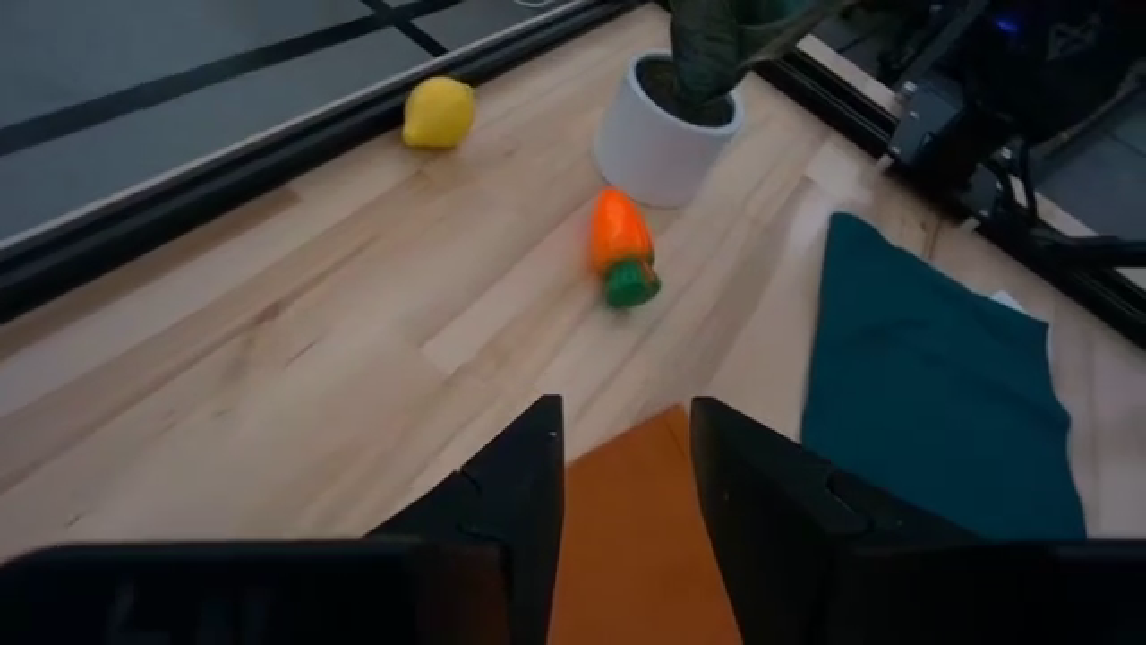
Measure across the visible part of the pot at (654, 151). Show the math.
True size ≈ 8.5 cm
Edge pixels: (613, 103), (713, 162)
Apparent size = √((713 − 613)² + (162 − 103)²) = 116 px
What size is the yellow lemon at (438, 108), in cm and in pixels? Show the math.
True size ≈ 4.5 cm
Edge pixels: (438, 77), (438, 147)
Apparent size = 147 − 77 = 70 px
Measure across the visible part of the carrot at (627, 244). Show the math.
True size ≈ 3.9 cm
Edge pixels: (591, 252), (651, 240)
Apparent size = √((651 − 591)² + (252 − 240)²) = 61 px
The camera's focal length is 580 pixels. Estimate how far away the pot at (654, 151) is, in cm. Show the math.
Distance = focal length × true size / apparent size = 580 × 8.5 / 116 = 42.5 cm
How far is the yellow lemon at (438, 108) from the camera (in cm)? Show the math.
Distance = focal length × true size / apparent size = 580 × 4.5 / 70 = 37.3 cm
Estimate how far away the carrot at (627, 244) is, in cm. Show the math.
Distance = focal length × true size / apparent size = 580 × 3.9 / 61 = 37.1 cm
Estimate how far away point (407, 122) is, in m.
0.38
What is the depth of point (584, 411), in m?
0.33
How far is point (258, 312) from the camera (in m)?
0.30
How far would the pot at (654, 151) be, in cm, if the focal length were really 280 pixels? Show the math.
Distance = focal length × true size / apparent size = 280 × 8.5 / 116 = 20.5 cm
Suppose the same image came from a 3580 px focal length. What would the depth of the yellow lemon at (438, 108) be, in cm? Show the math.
Distance = focal length × true size / apparent size = 3580 × 4.5 / 70 = 230.1 cm
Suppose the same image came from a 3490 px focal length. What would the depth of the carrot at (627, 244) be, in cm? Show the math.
Distance = focal length × true size / apparent size = 3490 × 3.9 / 61 = 223.1 cm
